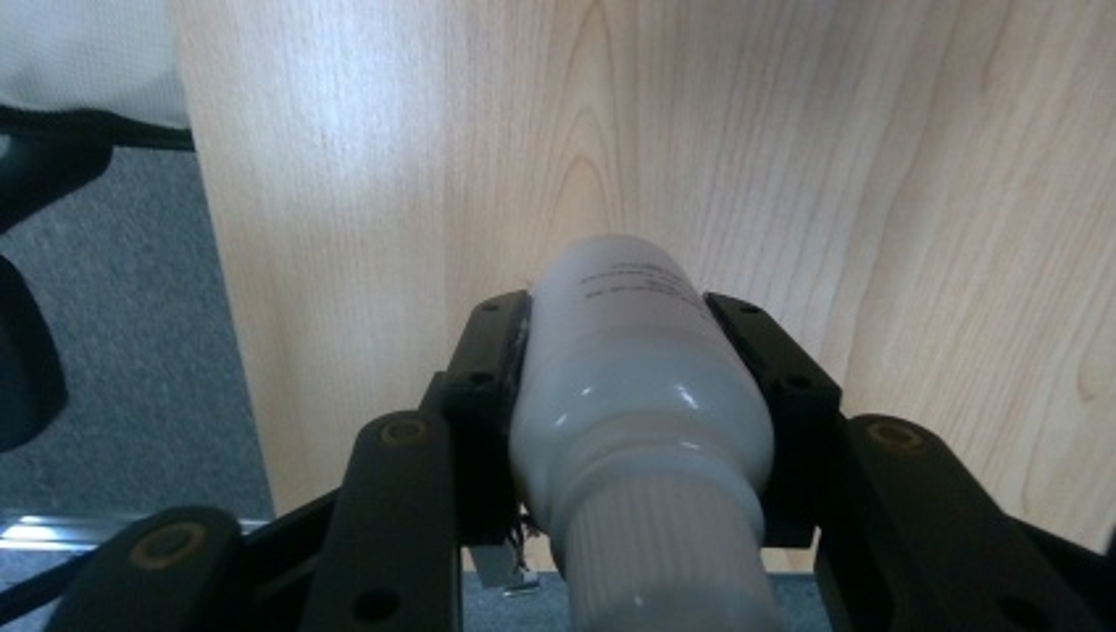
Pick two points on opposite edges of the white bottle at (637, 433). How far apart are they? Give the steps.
True size ≈ 3.4 cm
Edges: (511, 437), (769, 429)
Size in the image = √((769 - 511)² + (437 - 429)²) = 258 px
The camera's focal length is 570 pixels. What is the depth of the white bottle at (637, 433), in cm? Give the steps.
Depth = focal length · true size / size in the image = 570 · 3.4 / 258 = 7.5 cm
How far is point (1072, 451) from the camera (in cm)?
25.6
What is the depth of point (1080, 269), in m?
0.214
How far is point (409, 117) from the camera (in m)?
0.180
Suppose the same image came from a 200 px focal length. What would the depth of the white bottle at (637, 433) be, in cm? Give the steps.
Depth = focal length · true size / size in the image = 200 · 3.4 / 258 = 2.6 cm
